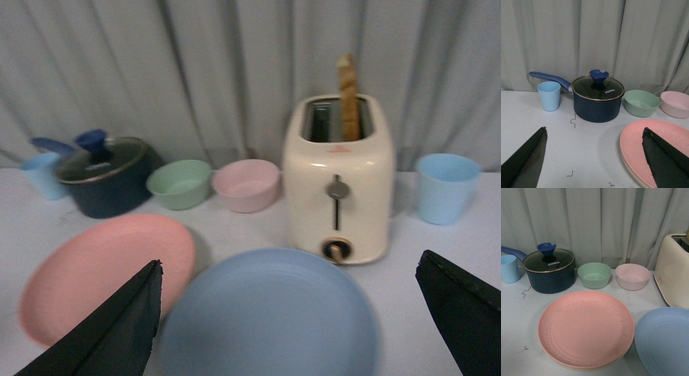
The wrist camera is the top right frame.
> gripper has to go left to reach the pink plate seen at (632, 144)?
no
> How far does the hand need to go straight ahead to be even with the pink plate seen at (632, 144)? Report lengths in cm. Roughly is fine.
21 centimetres
